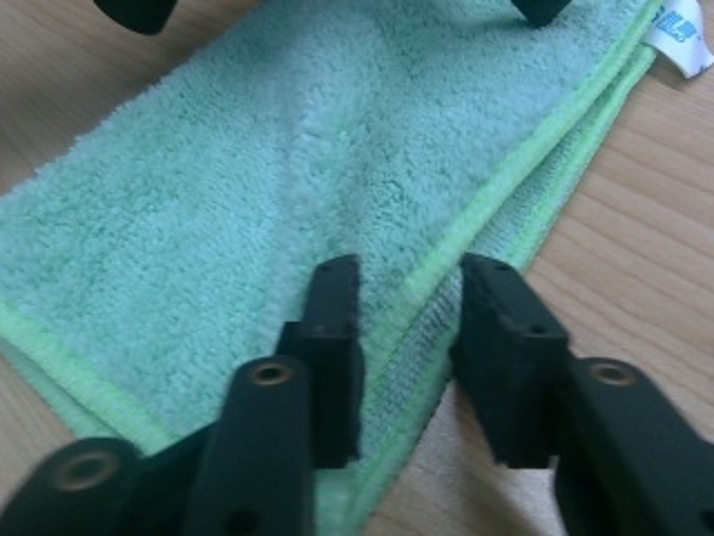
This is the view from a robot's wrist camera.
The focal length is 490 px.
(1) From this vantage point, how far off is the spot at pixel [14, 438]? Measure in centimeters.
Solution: About 11.2 centimeters from the camera.
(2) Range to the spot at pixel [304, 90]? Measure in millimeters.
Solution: 142 millimeters, roughly.
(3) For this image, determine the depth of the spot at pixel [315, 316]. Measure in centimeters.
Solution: 7.6 centimeters.
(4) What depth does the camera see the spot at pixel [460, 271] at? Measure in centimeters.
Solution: The camera is 10.1 centimeters from the spot at pixel [460, 271].
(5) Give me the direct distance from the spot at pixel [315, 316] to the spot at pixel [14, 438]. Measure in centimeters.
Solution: The distance is about 8.6 centimeters.
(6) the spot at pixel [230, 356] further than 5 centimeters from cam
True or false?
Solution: True
